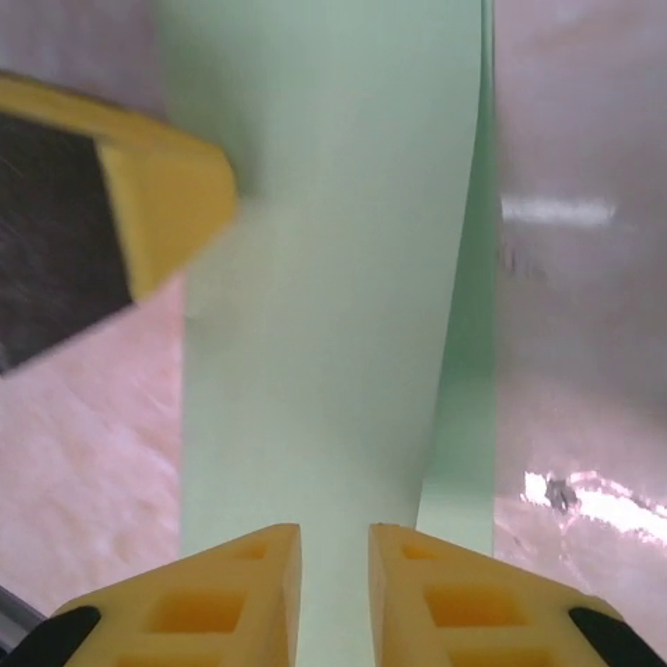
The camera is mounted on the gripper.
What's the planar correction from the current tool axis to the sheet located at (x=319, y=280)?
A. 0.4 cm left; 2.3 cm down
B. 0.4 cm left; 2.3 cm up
B

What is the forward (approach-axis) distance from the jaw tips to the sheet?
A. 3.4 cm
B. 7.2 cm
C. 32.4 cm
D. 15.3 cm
B

